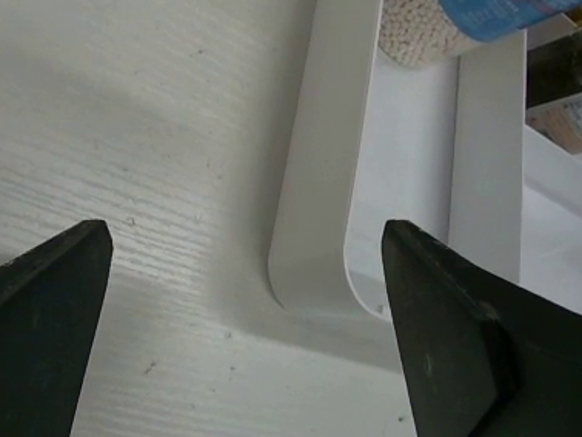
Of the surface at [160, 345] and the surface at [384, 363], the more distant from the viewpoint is the surface at [384, 363].
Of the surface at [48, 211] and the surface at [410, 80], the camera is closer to the surface at [48, 211].
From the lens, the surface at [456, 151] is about 28.8 cm away.
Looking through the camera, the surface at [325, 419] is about 22.6 cm away.
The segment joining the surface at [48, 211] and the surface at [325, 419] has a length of 12.3 cm.
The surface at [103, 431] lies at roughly 17.7 cm from the camera.
